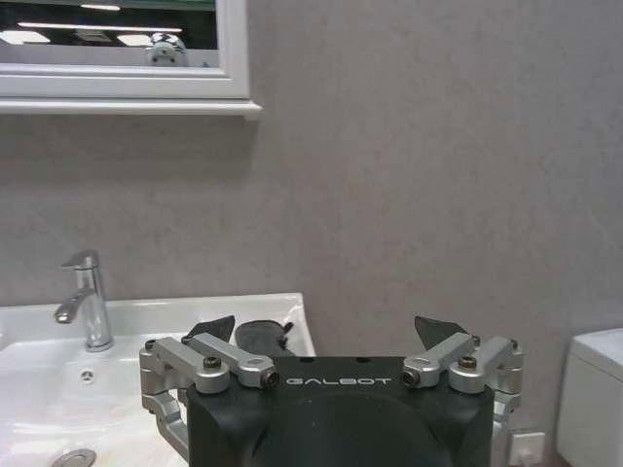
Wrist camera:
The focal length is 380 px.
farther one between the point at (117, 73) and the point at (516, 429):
The point at (516, 429).
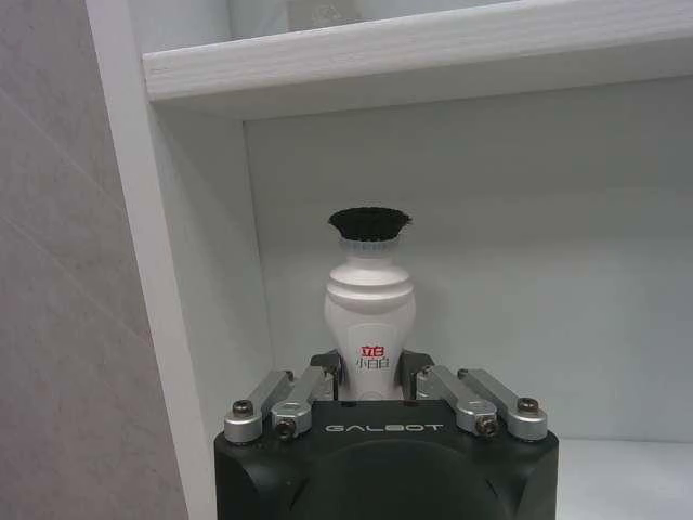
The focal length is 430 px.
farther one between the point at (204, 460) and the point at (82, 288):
The point at (82, 288).
